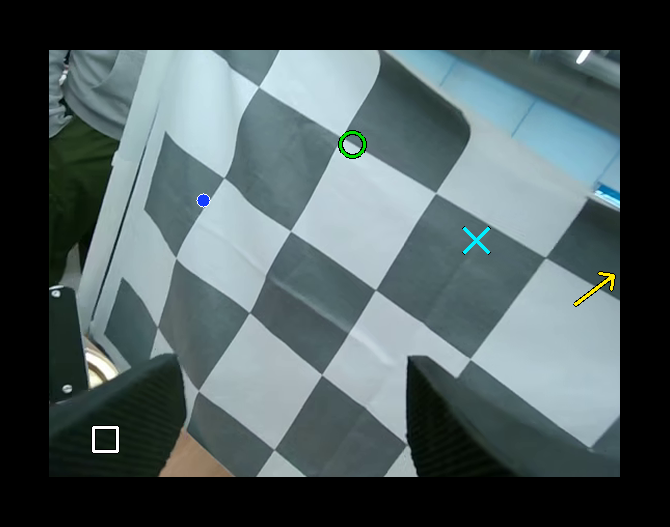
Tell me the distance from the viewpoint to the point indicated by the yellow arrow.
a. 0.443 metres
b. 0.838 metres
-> a
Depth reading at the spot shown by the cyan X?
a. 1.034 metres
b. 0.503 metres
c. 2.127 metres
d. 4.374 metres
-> b
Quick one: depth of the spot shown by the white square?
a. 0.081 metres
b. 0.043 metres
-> a
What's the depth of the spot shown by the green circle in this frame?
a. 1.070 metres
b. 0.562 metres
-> b
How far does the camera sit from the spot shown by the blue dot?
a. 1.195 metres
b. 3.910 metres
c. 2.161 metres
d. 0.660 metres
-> d
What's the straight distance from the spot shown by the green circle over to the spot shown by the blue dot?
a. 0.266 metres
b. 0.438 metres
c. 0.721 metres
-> a
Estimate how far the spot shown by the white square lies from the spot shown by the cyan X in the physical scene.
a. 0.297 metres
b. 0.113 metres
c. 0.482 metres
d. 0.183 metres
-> c
